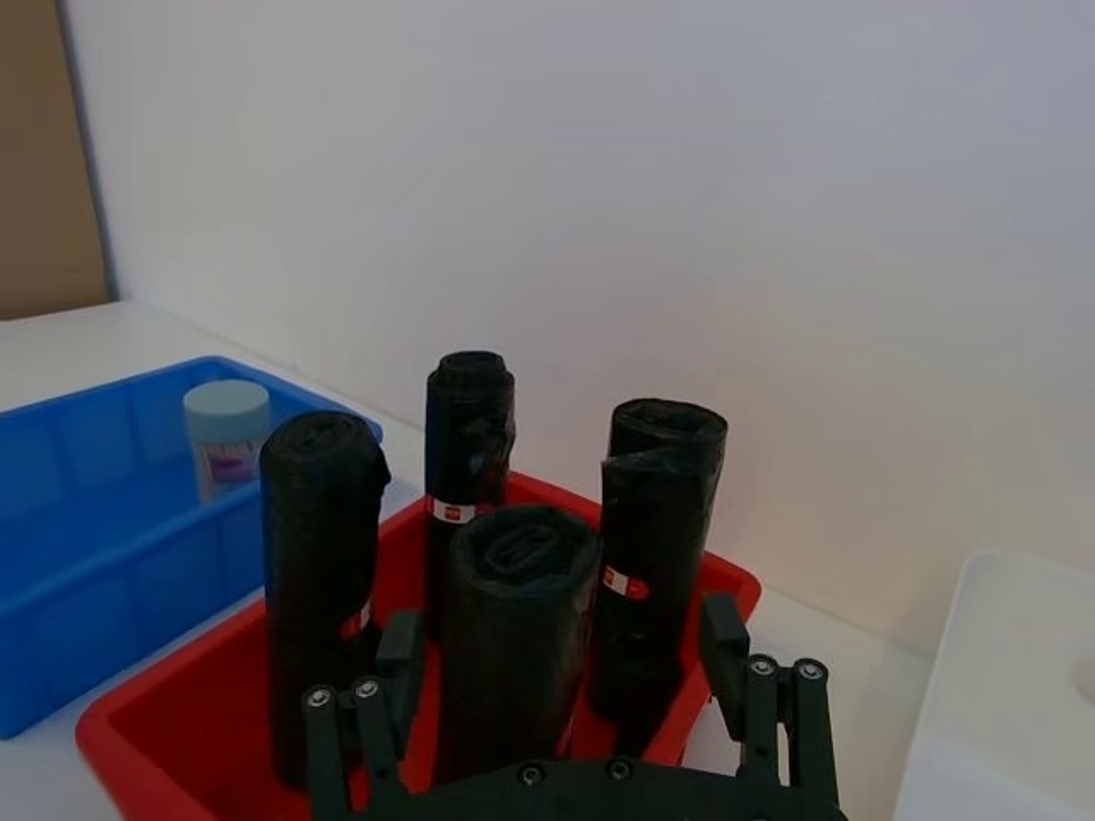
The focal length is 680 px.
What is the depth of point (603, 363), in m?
0.455
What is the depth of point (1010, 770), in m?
0.313
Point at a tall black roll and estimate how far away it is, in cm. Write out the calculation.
Location: (469, 389)
Opposite edges: (426, 493), (503, 495)
Apparent size = √((503 − 426)² + (495 − 493)²) = 77 px
True size ≈ 3.6 cm
Distance = focal length × true size ÷ apparent size = 680 × 3.6 ÷ 77 = 31.8 cm
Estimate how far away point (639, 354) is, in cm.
43.8
